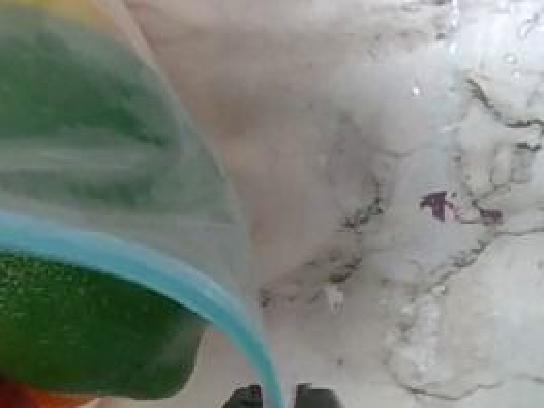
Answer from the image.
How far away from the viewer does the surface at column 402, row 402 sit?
roughly 26.2 centimetres
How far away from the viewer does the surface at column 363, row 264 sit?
roughly 26.1 centimetres
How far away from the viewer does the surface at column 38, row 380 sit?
roughly 15.9 centimetres
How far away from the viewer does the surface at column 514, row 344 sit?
roughly 24.4 centimetres
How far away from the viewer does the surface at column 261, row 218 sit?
roughly 27.3 centimetres
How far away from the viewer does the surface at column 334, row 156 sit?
roughly 26.0 centimetres
